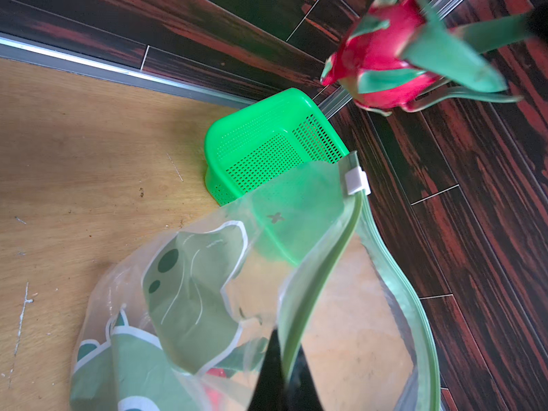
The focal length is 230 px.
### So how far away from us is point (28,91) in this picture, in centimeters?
29.7 cm

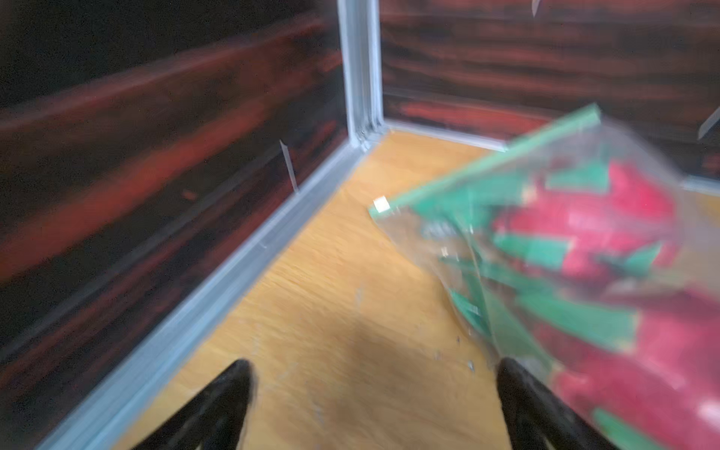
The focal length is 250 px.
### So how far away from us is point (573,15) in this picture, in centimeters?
27.8 cm

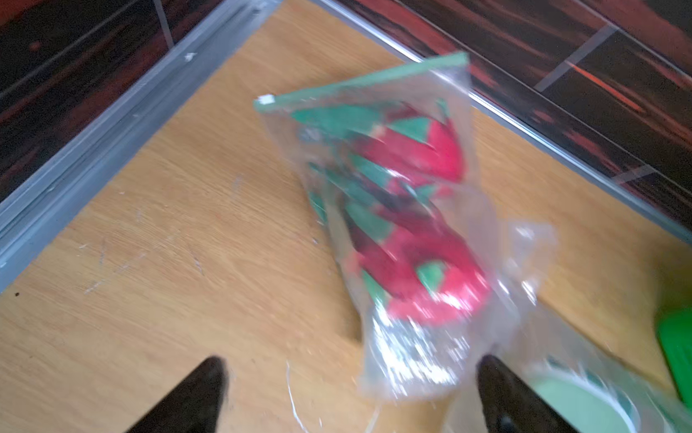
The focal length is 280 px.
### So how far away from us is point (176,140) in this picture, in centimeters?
30.1 cm

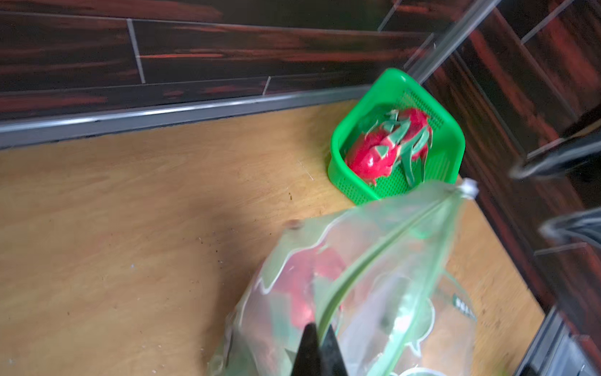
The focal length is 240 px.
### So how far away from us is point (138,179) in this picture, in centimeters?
38.6 cm

